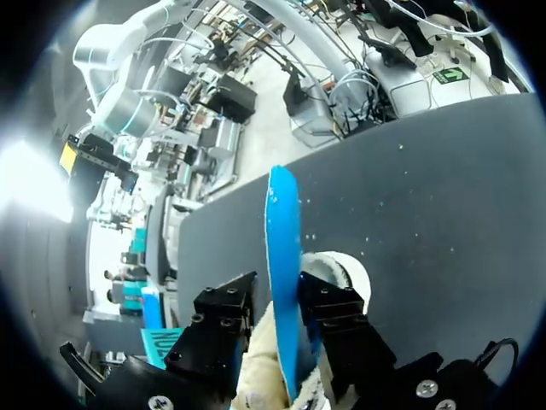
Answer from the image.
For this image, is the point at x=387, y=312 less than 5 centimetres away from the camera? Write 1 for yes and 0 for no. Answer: 0
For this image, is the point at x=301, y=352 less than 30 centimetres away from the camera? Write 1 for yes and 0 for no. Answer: 1
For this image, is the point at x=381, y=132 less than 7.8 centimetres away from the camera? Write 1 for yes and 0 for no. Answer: 0
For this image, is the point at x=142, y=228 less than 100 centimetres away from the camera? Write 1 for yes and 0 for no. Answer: 0
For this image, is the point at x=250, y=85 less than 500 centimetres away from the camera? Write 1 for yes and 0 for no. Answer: 1
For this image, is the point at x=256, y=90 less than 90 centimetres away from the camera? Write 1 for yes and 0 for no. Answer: 0
